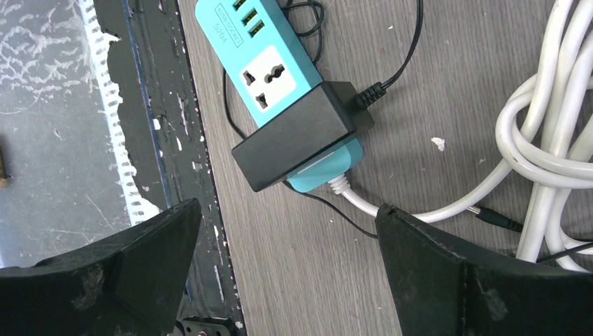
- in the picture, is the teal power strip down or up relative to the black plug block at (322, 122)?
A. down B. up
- B.
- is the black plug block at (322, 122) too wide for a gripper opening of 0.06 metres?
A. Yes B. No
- B.
